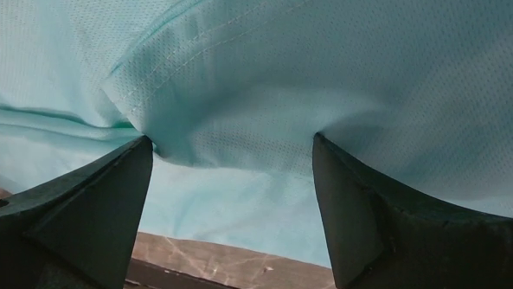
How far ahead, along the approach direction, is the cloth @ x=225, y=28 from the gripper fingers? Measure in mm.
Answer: 14
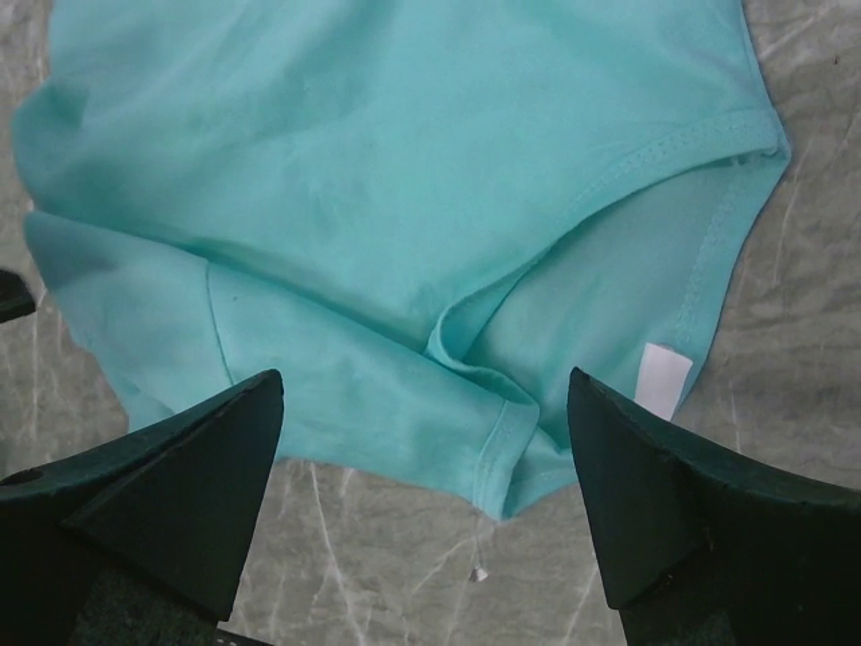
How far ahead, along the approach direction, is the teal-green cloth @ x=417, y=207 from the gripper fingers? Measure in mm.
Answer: 112
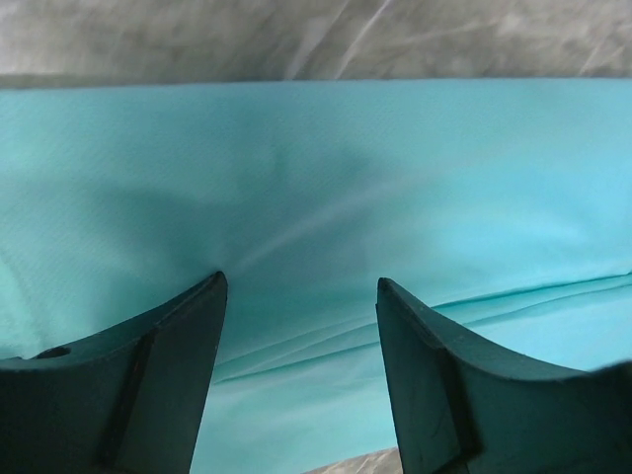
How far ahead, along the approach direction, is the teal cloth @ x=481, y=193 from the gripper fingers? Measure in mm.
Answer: 46
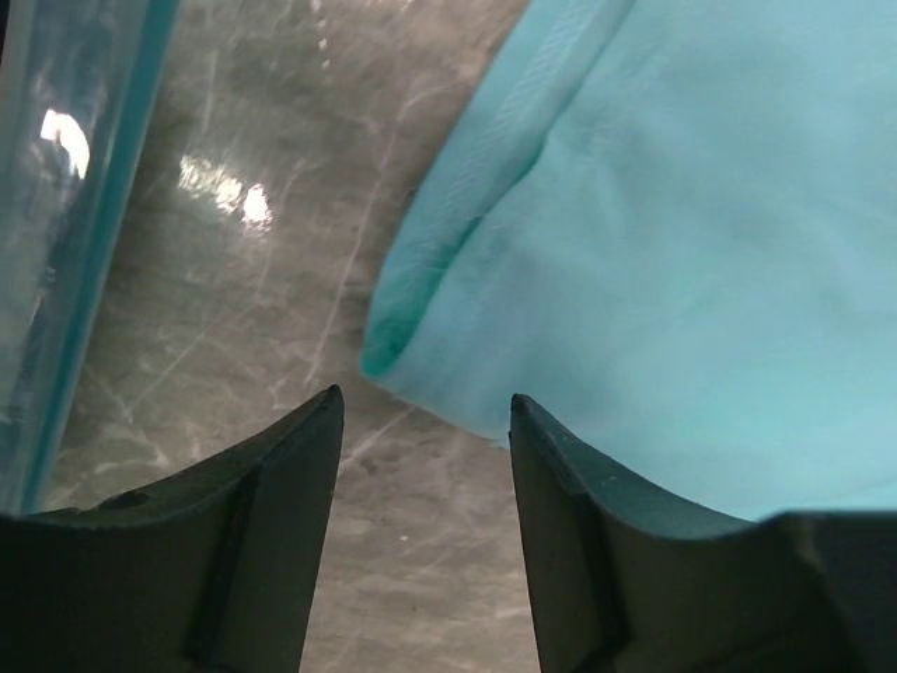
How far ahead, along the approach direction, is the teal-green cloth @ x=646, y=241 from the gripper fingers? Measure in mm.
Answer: 54
